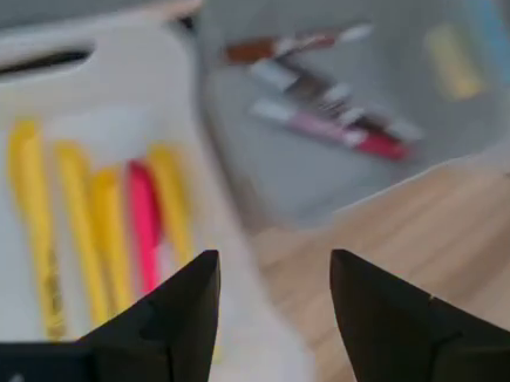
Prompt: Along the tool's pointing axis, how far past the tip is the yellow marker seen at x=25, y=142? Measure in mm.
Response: 105 mm

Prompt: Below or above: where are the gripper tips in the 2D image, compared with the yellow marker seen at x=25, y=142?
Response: Below

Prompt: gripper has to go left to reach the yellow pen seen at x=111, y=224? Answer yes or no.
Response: Yes

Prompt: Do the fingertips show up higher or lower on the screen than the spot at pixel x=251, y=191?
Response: Lower

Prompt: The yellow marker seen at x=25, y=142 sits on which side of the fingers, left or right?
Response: Left

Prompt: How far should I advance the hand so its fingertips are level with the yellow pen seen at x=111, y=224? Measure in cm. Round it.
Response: 10 cm

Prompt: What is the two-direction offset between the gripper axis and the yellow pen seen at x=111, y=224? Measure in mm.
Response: 84 mm to the left, then 28 mm down

